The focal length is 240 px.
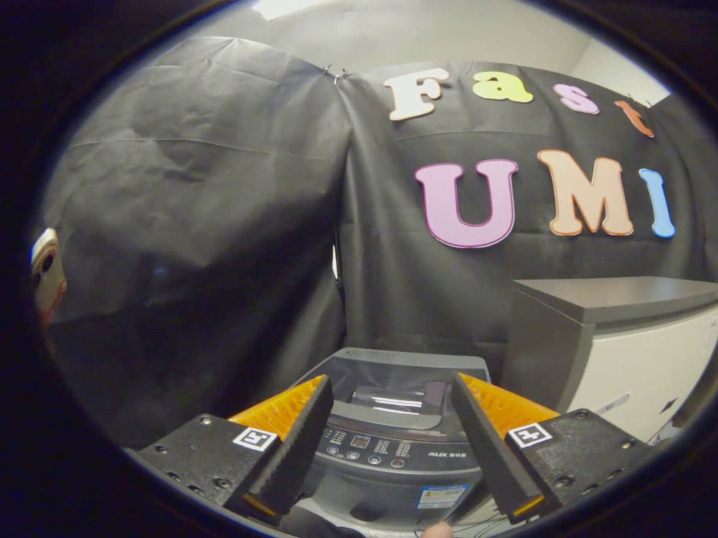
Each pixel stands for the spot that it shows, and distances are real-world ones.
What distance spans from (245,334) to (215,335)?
0.075 metres

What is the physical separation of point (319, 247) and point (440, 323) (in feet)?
1.316

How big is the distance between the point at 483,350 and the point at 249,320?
591mm

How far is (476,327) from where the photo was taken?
0.571 metres

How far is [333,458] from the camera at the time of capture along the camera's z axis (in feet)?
0.841

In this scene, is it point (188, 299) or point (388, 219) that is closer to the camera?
point (188, 299)

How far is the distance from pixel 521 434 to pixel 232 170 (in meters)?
0.534

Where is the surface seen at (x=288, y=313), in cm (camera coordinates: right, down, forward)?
(-17.5, 12.1, 57.2)

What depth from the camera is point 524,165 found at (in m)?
0.445

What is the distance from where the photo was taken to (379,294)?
27.09 inches

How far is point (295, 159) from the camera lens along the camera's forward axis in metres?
0.513

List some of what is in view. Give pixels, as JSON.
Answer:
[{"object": "glass lid", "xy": [392, 377]}, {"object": "small grey top-loading washing machine", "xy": [392, 478]}, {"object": "grey-topped white cabinet", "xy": [624, 336]}]

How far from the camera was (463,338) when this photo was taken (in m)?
0.594

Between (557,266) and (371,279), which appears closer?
(557,266)

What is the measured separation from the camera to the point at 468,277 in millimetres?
568

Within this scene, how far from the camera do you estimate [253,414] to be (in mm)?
92

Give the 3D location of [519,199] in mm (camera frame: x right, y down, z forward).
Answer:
(376, -199, 475)

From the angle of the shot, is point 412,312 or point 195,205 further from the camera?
point 412,312
